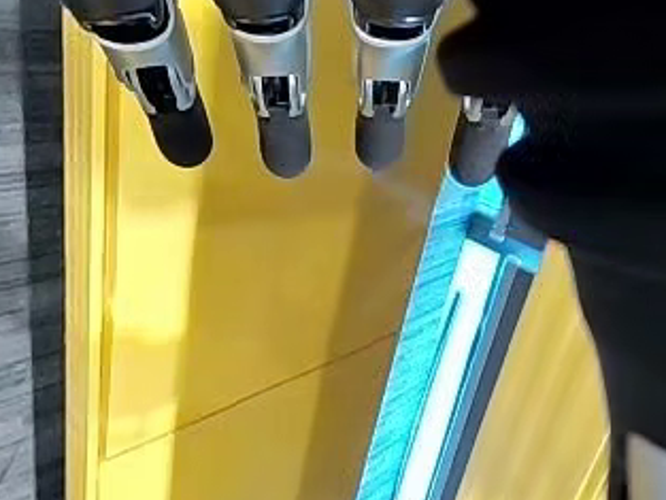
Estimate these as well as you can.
Depth comparison of point (103,347) and point (203,439): the farther is point (203,439).
Seen from the camera, point (243,369) lies at a depth of sixty-six centimetres.
Behind point (628,345), at a greater camera distance, sits point (132,401), by fifty centimetres.
Of point (428,15) and point (96,388), the more remote from the camera is point (96,388).
Measured in 3D, the distance from point (203,439) to point (132,401) is twelve centimetres.
